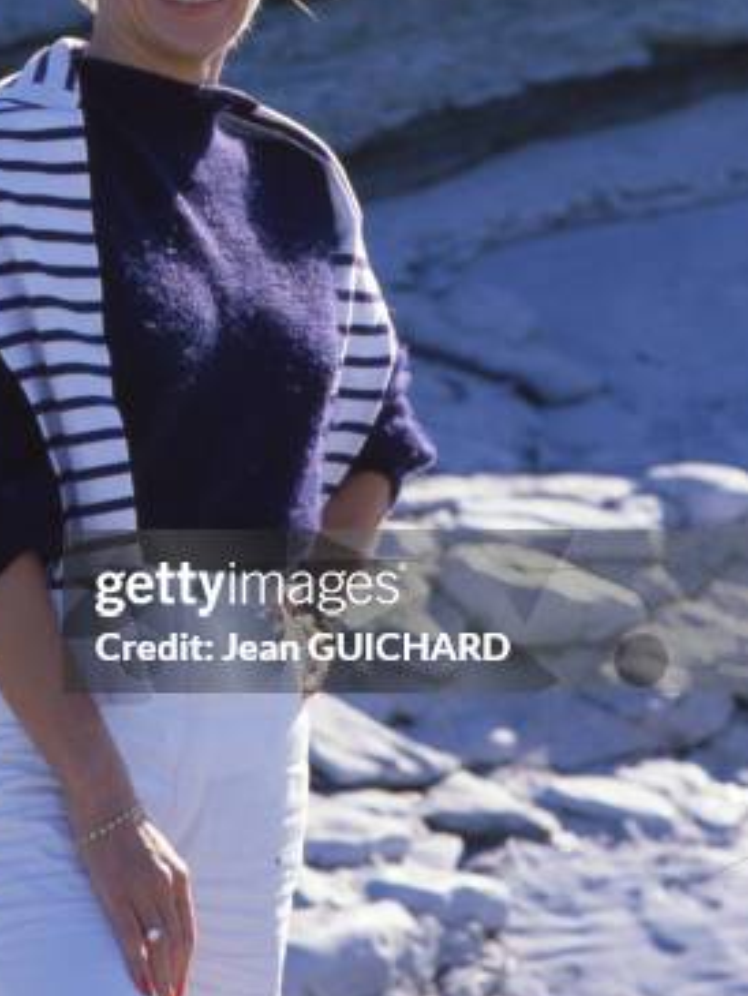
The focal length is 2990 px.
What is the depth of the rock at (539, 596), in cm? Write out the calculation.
Opposite edges: (439, 559), (619, 640)
Physical span ≈ 29.8 cm
Apparent span = √((619 − 439)² + (640 − 559)²) = 197 px
Depth = focal length × physical span / apparent span = 2990 × 29.8 / 197 = 452.3 cm
